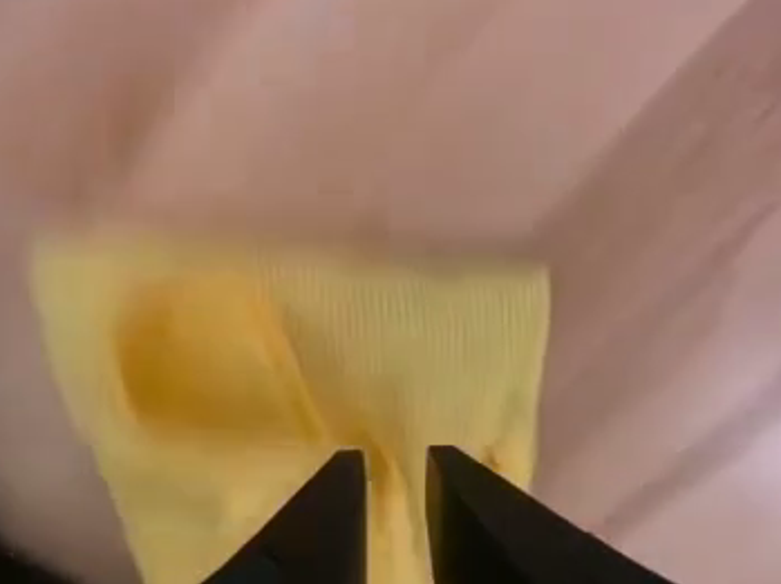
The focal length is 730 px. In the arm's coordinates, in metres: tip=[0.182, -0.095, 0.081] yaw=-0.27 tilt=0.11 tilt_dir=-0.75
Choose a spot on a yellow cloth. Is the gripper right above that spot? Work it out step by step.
Yellow cloth: at (245, 359)
Spot straight below the gripper: (330, 296)
Error right in the image: about -0.023 m
Error up in the image: about -0.017 m
Image right, in the arm's axes = (cos(yaw), sin(yaw)) = (cos(-0.27), sin(-0.27)) = (0.964, -0.267)
Image up, in the arm's axes = (-sin(yaw), cos(yaw)) = (0.267, 0.964)
Move = error right * image right + error up * image up = -0.023 * (0.964, -0.267) + (-0.017) * (0.267, 0.964) = (-0.027, -0.010) m
Goal = tip + move = (0.182, -0.095) + (-0.027, -0.010) = (0.155, -0.105) m
Length of the move = sqrt((-0.027)^2 + (-0.010)^2) = 0.029 m
Lined up (within 0.02 m)? 0.029 >= 0.02, so no
